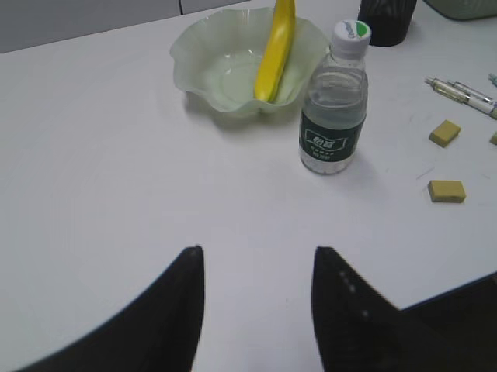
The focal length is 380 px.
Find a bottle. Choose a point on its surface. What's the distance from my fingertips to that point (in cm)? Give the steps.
Where the fingertips would meet: at (257, 284), depth ~ 12.0 cm
Bottle: at (334, 115), depth ~ 36.6 cm
Forward = object depth - fingertip depth = 36.6 - 12.0 = 24.6 cm
Right of the fingertips ~ 7.9 cm
Down from the fingertips ~ -8.9 cm
Distance = sqrt(forward**2 + right**2 + down**2) = sqrt(24.6**2 + 7.9**2 + (-8.9)**2) = 27.3 cm
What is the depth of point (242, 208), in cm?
41.3
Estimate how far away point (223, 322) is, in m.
0.340
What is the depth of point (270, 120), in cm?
49.5
